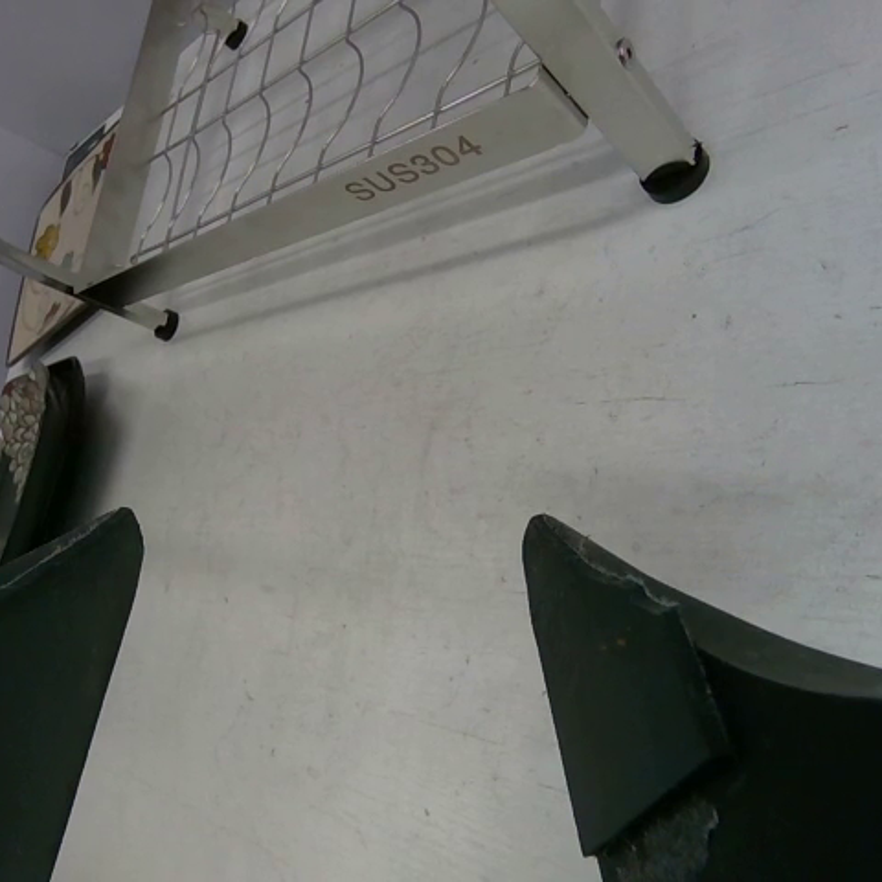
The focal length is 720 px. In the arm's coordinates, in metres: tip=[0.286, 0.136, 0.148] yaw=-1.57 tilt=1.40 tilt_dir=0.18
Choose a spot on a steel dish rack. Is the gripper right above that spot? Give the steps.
Steel dish rack: pixel (283, 120)
Where the gripper would land: (631, 625)
Error right in the picture ≈ -0.182 m
Error up in the picture ≈ 0.367 m
Picture right, in the arm's axes = (cos(yaw), sin(yaw)) = (cos(-1.57), sin(-1.57)) = (0.001, -1.000)
Picture up, in the arm's axes = (-sin(yaw), cos(yaw)) = (1.000, 0.001)
Move = error right × picture right + error up × picture up = -0.182 × (0.001, -1.000) + 0.367 × (1.000, 0.001) = (0.367, 0.182) m
Goal = tip + move = (0.286, 0.136) + (0.367, 0.182) = (0.653, 0.318) m
Length of the move = √(0.367² + 0.182²) = 0.410 m
Lined up (within 0.02 m)? 0.410 ≥ 0.02, so no
